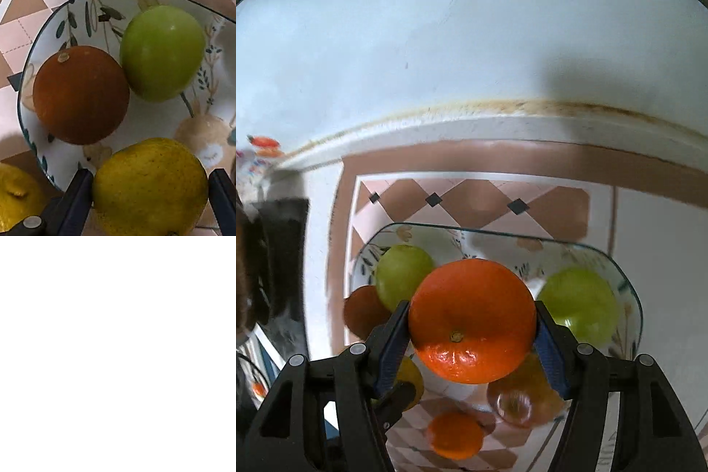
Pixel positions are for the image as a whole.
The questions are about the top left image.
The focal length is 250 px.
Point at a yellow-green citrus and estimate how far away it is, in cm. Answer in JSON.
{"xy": [150, 194], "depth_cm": 9.6}
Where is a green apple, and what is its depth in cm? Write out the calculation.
Location: (161, 53)
Edges: (138, 96), (182, 9)
Size in pixels = √((182 − 138)² + (96 − 9)²) = 97 px
Physical size ≈ 5.7 cm
Depth = focal length × physical size ÷ size in pixels = 250 × 5.7 ÷ 97 = 14.7 cm
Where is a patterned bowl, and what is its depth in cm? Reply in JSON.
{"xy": [51, 27], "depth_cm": 14.5}
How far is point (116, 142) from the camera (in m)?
0.17
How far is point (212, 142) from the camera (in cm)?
19.3
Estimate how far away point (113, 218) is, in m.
0.10
